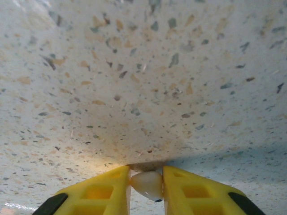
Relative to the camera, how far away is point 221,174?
103 mm

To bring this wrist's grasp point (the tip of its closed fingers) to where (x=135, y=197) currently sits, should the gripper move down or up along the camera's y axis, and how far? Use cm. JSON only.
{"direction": "down", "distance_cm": 2.9}

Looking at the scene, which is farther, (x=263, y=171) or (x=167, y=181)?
(x=263, y=171)

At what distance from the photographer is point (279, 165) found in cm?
9.7

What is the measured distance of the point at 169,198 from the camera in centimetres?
6.5

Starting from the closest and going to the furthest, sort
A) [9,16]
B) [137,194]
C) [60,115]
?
[9,16] < [60,115] < [137,194]

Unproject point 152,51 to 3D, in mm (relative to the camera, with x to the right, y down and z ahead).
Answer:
(2, -15, 45)

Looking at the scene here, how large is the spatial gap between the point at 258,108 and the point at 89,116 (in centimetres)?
6.0

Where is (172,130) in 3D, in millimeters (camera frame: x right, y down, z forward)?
(11, 8, 69)

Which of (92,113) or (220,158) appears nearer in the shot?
(92,113)

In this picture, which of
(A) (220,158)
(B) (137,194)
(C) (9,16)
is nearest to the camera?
(C) (9,16)

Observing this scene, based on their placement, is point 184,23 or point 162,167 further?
point 162,167

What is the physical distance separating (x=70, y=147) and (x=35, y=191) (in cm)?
6.2

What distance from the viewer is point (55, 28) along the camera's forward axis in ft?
0.130

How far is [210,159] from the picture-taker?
0.088m

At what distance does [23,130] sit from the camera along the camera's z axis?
0.065m

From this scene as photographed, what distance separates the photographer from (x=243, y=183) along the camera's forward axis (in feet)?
0.378

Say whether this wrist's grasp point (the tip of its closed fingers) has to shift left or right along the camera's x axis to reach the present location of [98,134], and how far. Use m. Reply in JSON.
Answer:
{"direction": "left", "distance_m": 0.019}

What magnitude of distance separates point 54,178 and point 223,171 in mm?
96

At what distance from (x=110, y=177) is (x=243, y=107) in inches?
2.37

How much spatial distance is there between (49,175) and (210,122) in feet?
0.286

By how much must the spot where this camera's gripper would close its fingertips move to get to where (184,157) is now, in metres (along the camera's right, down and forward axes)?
(0.018, -0.011, -0.008)

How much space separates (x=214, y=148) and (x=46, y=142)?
0.073 metres

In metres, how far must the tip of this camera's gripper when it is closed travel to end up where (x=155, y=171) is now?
0.006

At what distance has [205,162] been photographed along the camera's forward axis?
0.295 ft

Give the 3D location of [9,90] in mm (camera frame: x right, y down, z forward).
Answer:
(-40, -6, 52)

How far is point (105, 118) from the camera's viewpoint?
0.205 feet
